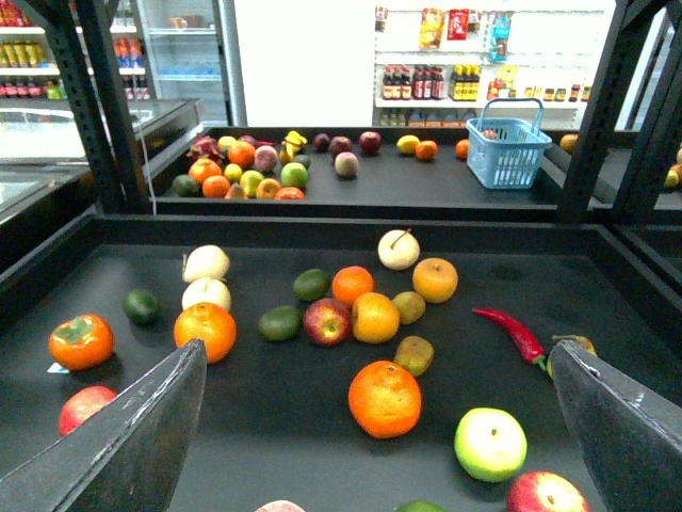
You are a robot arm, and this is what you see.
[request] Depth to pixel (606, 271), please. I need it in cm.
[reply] 91.1 centimeters.
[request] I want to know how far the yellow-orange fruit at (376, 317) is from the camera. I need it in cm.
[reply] 70.1 centimeters.
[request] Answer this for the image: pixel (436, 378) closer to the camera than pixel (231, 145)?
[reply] Yep.
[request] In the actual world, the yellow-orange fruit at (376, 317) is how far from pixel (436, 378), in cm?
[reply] 13.3 centimeters.
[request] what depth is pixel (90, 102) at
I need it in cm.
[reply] 87.3 centimeters.
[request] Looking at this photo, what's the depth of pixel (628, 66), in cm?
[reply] 82.3 centimeters.
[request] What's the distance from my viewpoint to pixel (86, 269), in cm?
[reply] 93.1 centimeters.
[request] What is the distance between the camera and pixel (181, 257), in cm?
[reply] 97.2 centimeters.
